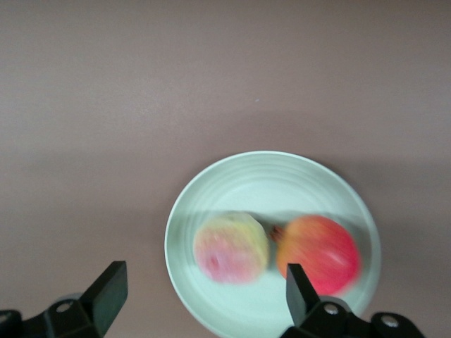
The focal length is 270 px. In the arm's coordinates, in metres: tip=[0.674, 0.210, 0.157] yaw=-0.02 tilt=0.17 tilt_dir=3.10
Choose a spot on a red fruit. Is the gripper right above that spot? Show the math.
Red fruit: pixel (320, 253)
Going straight down, the gripper lands at: (238, 207)
Offset right in the image ≈ 0.083 m
Offset up in the image ≈ -0.029 m
Image right, in the arm's axes = (cos(yaw), sin(yaw)) = (cos(-0.02), sin(-0.02)) = (1.000, -0.020)
Image up, in the arm's axes = (-sin(yaw), cos(yaw)) = (0.020, 1.000)
Move = offset right * image right + offset up * image up = 0.083 * (1.000, -0.020) + (-0.029) * (0.020, 1.000) = (0.082, -0.031) m
Target = tip + move = (0.674, 0.210) + (0.082, -0.031) = (0.756, 0.179) m
Length of the move = sqrt(0.082^2 + (-0.031)^2) = 0.088 m
Lined up (within 0.02 m)? 0.088 >= 0.02, so no
